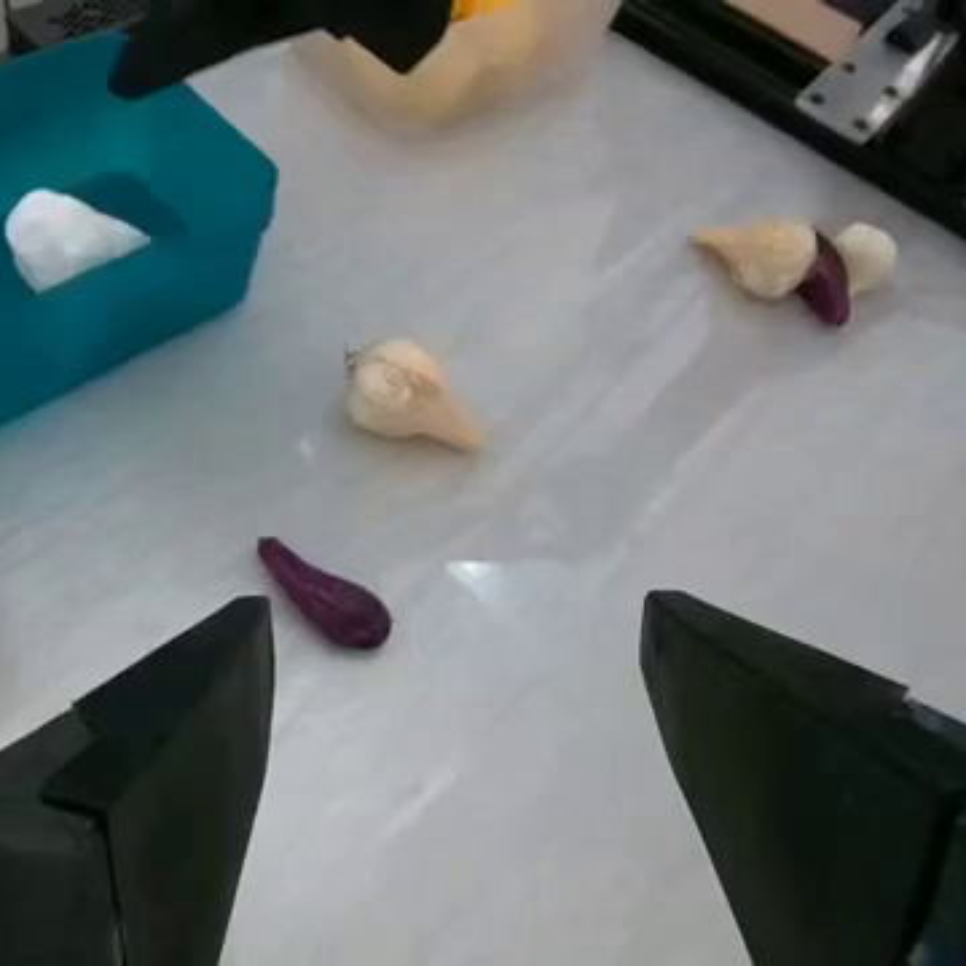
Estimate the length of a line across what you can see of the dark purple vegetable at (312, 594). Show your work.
Physical size ~ 5.1 cm
Edge pixels: (268, 570), (387, 637)
Size in the image = sqrt((387 - 268)**2 + (637 - 570)**2) = 137 px
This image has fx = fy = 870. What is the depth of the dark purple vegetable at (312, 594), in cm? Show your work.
Distance = focal length * physical size / size in the image = 870 * 5.1 / 137 = 32.4 cm
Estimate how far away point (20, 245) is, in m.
0.35
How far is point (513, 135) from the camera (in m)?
0.51
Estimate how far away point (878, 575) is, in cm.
37.5
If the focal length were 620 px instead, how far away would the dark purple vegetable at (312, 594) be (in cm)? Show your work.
Distance = focal length * physical size / size in the image = 620 * 5.1 / 137 = 23.1 cm
